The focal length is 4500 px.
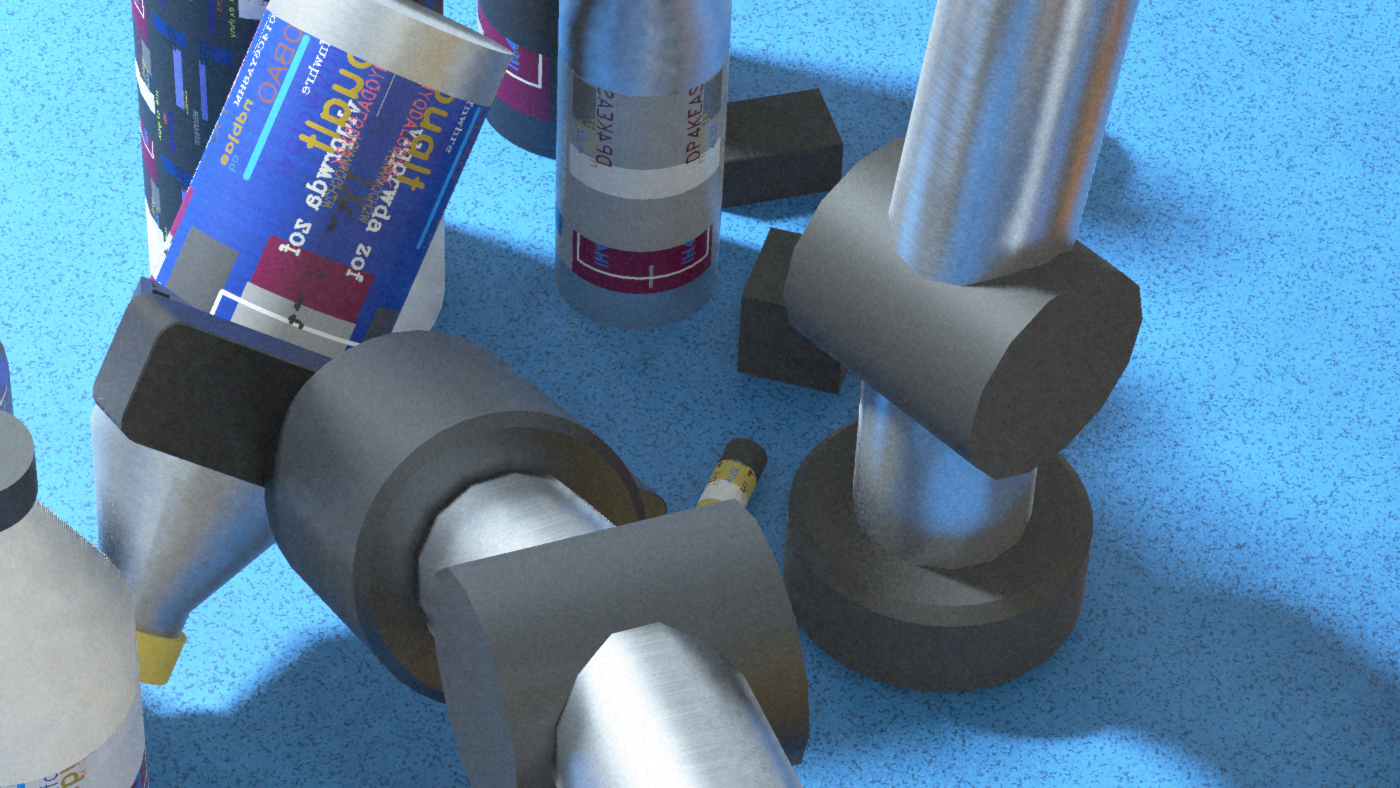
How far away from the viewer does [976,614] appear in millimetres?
1227

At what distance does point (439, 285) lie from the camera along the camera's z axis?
52.88 inches

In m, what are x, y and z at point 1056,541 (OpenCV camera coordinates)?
(0.099, 0.041, 1.245)

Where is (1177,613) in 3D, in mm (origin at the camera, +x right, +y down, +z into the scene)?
(135, 62, 1275)

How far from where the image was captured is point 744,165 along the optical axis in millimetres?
1377

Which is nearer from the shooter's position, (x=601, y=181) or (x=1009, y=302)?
(x=1009, y=302)

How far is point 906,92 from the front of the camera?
56.27 inches

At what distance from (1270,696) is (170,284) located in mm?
327

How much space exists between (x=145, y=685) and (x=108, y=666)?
7.04 inches

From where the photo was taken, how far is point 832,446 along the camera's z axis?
1.268m

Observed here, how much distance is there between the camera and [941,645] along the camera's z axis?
1.232 m

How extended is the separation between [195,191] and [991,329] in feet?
0.697

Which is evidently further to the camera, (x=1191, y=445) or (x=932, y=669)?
(x=1191, y=445)

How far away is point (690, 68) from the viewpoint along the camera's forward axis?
4.200ft

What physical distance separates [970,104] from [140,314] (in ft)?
0.713

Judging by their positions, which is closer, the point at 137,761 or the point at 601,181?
the point at 137,761

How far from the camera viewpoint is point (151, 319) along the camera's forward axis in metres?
1.070
